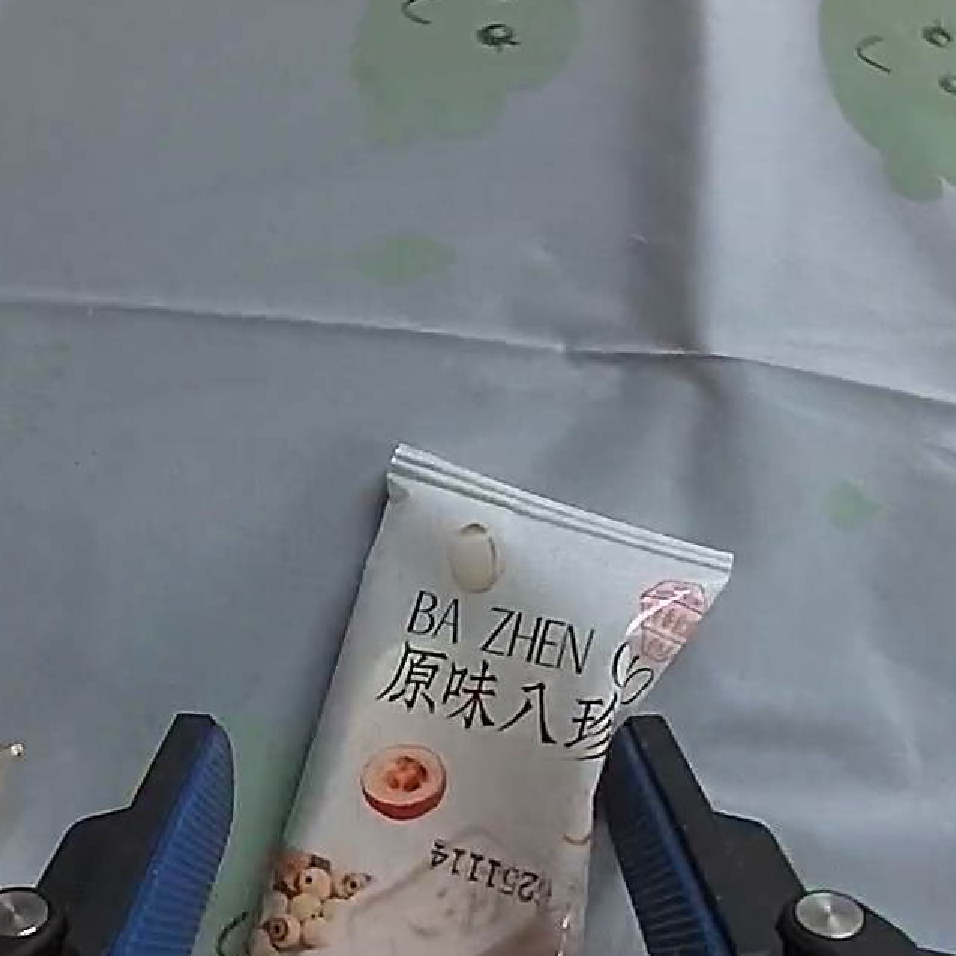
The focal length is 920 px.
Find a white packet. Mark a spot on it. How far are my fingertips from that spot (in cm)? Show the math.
Where the fingertips would meet: at (422, 741), depth ≈ 12.9 cm
White packet: at (512, 623), depth ≈ 12.4 cm
Ahead = object depth − fingertip depth = 12.4 − 12.9 = -0.5 cm
Right of the fingertips ≈ 1.2 cm
Down from the fingertips ≈ -1.8 cm
Total distance = √(ahead² + right² + down²) = √((-0.5)² + 1.2² + (-1.8)²) = 2.2 cm
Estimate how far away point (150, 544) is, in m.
0.14
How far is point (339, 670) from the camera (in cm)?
12.8
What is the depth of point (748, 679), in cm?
12.1
